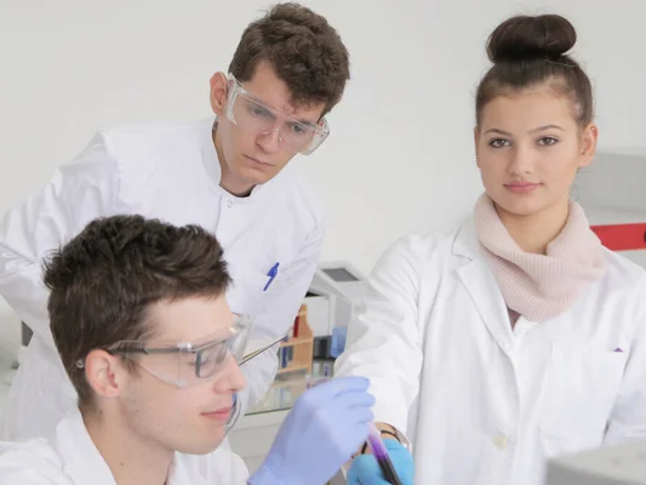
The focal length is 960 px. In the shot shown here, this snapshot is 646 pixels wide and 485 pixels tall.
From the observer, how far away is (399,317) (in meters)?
1.52

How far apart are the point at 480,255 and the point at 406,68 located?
66.0 inches

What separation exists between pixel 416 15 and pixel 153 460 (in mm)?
2183

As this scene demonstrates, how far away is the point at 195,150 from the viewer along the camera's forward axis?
185cm

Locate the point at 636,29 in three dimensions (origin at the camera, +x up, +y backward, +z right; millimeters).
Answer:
(810, -3651, 1196)

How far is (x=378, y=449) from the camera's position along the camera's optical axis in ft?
4.19

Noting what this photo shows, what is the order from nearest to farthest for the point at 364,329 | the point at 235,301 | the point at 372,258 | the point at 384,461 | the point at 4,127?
the point at 384,461, the point at 364,329, the point at 235,301, the point at 4,127, the point at 372,258

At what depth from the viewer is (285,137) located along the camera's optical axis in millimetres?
1663

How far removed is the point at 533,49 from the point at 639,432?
63 cm

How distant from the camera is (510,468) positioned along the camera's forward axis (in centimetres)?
150

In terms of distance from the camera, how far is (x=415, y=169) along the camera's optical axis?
325 centimetres

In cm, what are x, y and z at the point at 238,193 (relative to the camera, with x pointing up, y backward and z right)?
(9, -185, -16)

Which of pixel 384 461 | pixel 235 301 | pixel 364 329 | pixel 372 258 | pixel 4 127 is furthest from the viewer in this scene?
pixel 372 258

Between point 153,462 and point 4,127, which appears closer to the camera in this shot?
point 153,462

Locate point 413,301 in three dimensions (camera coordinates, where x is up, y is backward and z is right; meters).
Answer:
(-0.10, -1.56, 0.15)

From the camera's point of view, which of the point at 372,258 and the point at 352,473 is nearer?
the point at 352,473

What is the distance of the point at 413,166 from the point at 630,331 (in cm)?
177

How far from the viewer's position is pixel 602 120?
12.0ft

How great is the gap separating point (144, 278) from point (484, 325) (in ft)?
1.87

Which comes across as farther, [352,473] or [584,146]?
[584,146]

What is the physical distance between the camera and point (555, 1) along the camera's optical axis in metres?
3.43

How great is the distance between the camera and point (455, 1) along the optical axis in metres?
3.24

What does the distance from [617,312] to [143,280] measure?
763mm
